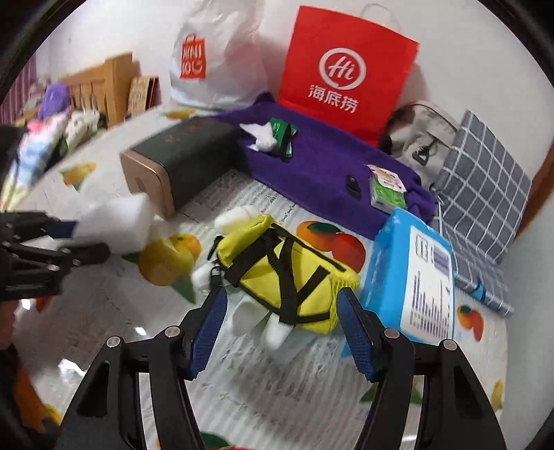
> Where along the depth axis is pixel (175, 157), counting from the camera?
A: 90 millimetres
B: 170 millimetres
B
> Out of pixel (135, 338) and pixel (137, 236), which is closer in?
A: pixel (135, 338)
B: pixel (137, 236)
A
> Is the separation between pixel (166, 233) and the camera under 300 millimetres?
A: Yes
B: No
A
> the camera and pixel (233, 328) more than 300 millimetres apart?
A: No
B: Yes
A
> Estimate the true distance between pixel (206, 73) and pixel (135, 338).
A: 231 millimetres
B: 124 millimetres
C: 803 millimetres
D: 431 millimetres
D
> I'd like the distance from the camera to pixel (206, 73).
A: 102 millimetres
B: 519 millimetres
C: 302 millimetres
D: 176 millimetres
C
